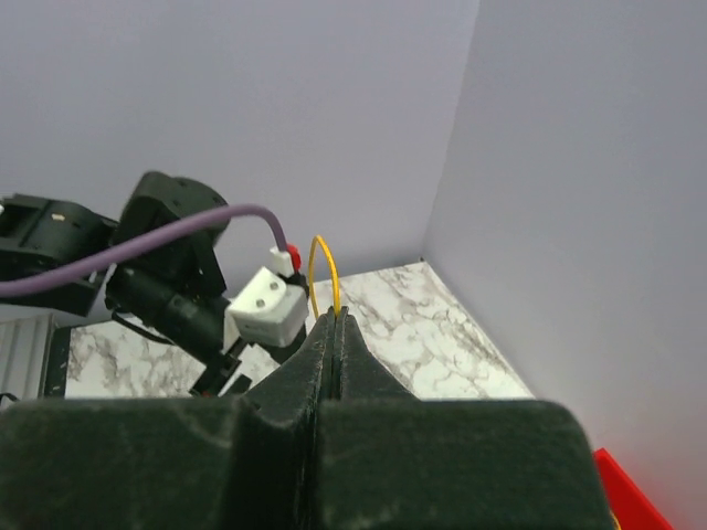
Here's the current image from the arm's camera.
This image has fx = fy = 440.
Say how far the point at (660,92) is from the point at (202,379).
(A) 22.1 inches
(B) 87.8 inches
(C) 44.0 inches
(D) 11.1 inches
(A) 22.1 inches
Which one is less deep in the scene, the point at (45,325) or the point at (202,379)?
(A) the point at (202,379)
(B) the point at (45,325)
(A) the point at (202,379)
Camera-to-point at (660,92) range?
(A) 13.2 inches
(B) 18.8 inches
(B) 18.8 inches
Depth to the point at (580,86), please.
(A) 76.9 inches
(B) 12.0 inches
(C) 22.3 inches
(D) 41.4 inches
(C) 22.3 inches
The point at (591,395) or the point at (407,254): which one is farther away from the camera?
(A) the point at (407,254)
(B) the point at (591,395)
(A) the point at (407,254)
